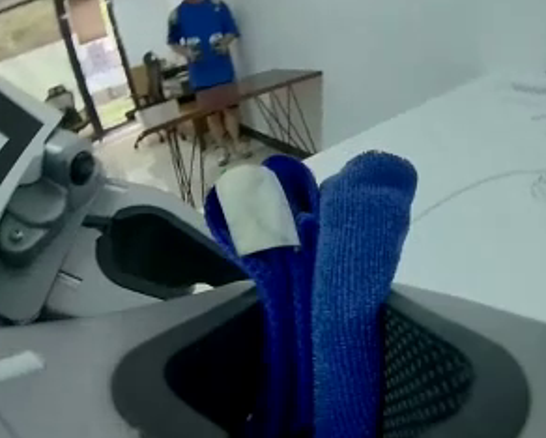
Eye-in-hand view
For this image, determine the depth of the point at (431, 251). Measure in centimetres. Approx. 26.6 cm
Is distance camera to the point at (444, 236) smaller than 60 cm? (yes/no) Yes
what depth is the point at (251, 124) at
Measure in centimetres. Approx. 253.3 cm
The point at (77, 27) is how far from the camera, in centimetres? Approx. 328.8 cm
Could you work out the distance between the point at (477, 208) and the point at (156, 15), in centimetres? Approx. 468.7 cm
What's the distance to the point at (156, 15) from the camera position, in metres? Approx. 3.388 m
